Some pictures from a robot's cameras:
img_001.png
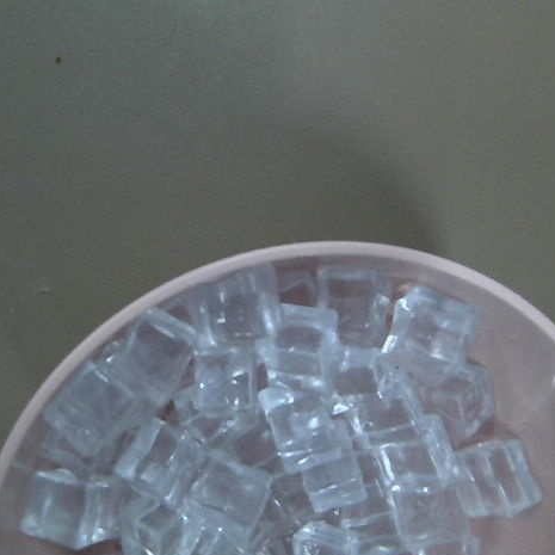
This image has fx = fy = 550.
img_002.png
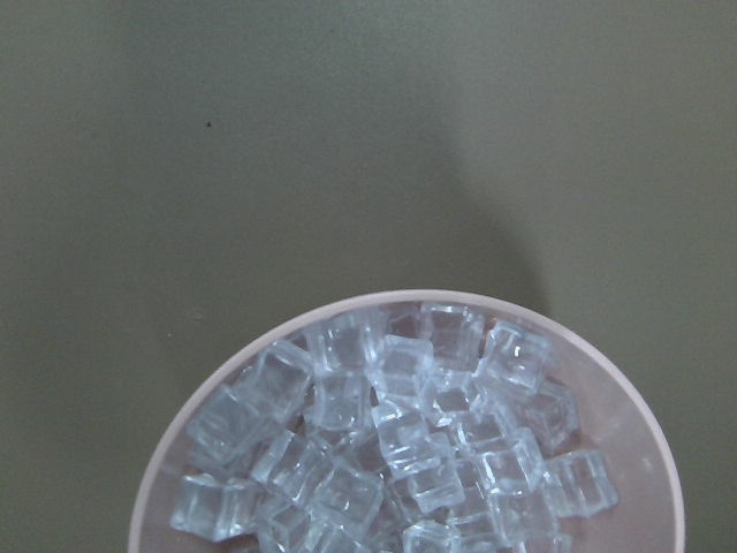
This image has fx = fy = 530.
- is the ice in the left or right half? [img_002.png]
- right
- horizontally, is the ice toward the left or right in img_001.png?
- right
